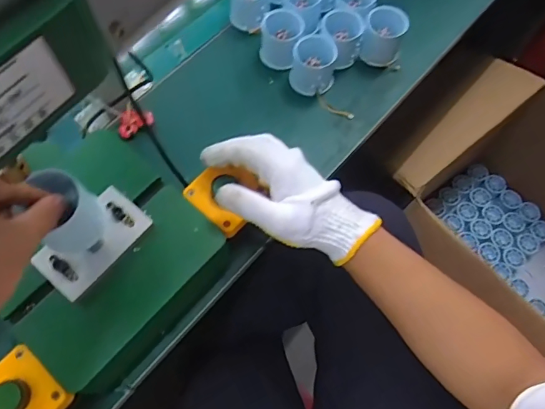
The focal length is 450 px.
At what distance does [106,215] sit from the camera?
1.388ft

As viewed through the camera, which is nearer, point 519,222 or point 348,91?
point 348,91

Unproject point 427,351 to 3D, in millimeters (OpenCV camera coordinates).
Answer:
(154, 147, 441)

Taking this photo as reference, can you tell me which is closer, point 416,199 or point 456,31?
point 456,31

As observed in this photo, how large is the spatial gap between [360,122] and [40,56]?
444 mm

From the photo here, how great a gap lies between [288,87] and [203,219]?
23.7 cm

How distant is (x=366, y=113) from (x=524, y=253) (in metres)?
0.885

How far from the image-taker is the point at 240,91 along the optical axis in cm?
57.8

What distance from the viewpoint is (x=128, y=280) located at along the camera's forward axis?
416mm

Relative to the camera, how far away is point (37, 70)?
16.9 cm

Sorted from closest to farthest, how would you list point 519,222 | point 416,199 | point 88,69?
point 88,69
point 416,199
point 519,222

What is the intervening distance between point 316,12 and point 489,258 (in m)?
0.870

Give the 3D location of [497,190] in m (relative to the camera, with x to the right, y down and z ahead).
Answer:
(0.638, -0.040, 1.270)

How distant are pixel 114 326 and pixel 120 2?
11.73 inches

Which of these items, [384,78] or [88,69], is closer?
[88,69]

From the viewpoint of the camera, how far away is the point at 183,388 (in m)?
0.579

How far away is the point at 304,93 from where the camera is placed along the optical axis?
0.577 meters

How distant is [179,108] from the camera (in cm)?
57.0

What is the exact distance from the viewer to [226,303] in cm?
57.3

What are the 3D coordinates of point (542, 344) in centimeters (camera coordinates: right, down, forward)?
(45.5, 23.6, 75.0)

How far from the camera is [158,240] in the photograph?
1.385 ft

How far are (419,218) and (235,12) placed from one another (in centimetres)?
48.9

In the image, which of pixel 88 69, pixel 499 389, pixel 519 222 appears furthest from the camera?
pixel 519 222
